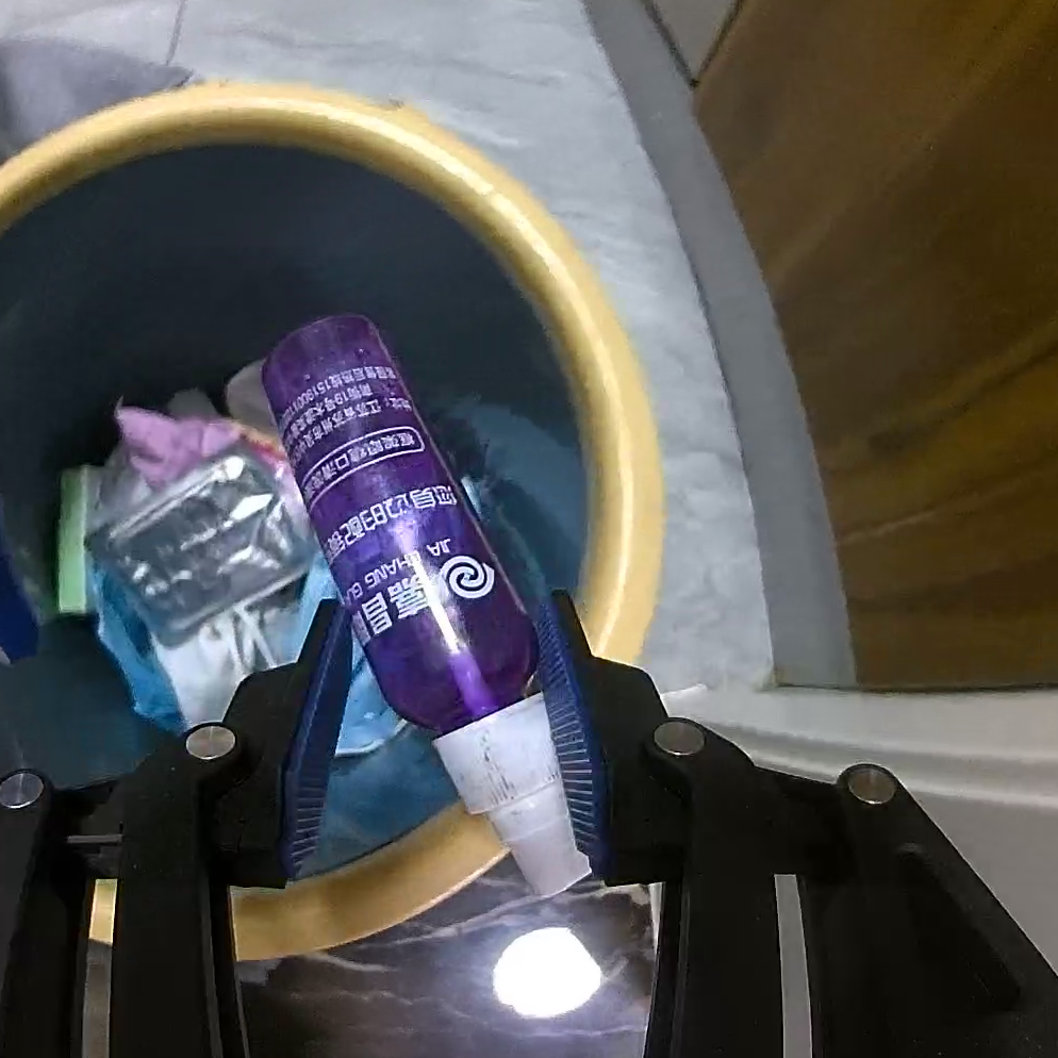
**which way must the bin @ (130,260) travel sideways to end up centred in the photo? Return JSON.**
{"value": "right"}

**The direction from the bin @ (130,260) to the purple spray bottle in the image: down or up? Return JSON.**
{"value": "down"}

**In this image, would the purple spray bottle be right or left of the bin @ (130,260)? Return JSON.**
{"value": "right"}

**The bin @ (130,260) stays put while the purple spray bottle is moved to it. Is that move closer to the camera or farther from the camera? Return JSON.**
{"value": "farther"}

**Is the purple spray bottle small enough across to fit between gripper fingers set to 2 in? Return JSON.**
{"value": true}

